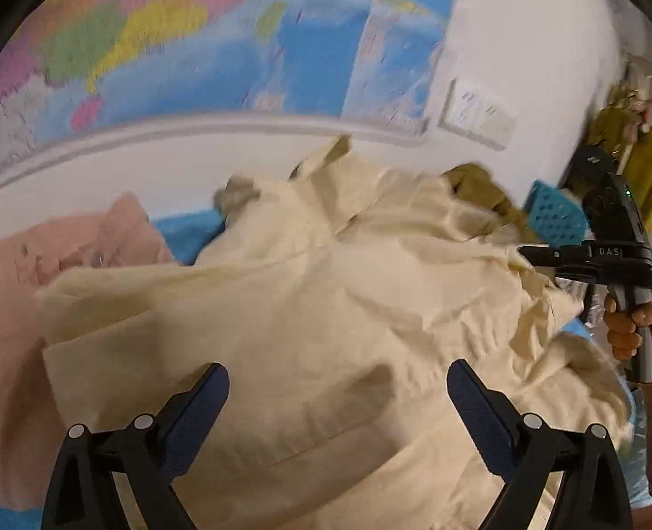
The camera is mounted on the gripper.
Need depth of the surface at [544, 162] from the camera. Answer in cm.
63.7

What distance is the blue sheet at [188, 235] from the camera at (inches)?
10.6

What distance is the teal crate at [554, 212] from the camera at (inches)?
25.1

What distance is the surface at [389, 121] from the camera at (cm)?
33.0

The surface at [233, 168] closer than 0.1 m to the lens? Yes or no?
no

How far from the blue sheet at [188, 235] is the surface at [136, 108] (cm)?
14.9

